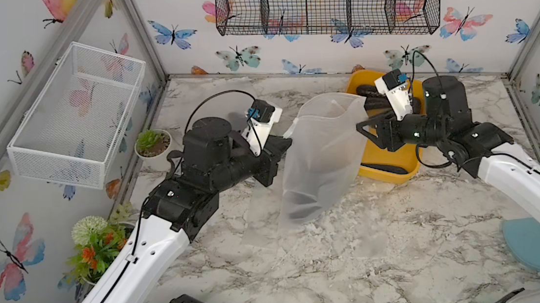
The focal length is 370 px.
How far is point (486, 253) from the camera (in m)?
0.866
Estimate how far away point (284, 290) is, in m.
0.817
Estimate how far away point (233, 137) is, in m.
0.562
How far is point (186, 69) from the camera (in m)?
1.250
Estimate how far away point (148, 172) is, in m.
1.008
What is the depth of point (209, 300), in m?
0.811
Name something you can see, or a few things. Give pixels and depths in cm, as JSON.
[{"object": "potted orange flower plant", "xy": [96, 243], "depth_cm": 69.7}]
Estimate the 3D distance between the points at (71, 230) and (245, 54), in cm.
68.6
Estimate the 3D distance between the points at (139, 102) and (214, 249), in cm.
56.1
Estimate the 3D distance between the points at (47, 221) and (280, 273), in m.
0.487
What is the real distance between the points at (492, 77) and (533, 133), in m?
0.223
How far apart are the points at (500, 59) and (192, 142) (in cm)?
107.1
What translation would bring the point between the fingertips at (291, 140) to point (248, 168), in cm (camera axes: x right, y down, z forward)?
-6.3, 3.9, -10.1
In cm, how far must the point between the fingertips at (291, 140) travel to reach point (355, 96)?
18.2
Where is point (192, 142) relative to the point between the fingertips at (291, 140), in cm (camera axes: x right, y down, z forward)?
-12.3, -1.3, -20.1
